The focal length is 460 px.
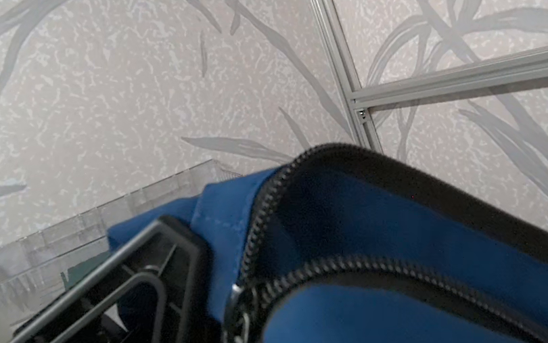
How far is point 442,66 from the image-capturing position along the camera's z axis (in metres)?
0.69

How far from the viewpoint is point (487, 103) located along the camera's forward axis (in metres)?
0.65

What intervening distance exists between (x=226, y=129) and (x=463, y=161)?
39.7 centimetres

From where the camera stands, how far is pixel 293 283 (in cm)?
9.8

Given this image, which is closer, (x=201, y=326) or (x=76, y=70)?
(x=201, y=326)

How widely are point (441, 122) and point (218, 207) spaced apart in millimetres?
691

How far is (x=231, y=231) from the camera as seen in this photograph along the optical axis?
11.2 cm

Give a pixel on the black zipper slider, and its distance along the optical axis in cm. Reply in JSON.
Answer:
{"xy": [238, 327], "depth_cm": 10.3}

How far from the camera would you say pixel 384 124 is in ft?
2.83

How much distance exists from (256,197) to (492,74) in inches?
22.89

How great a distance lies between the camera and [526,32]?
0.56 meters

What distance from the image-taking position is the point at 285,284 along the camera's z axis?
9.8 centimetres

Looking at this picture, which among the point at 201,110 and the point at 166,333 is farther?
the point at 201,110

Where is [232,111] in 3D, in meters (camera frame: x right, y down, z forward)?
(-0.073, -0.099, 0.798)

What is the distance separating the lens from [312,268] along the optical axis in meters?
0.10

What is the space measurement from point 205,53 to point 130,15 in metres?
0.13

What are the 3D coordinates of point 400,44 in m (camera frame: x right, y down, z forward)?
(0.212, -0.200, 0.749)

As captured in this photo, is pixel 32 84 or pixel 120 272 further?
pixel 32 84
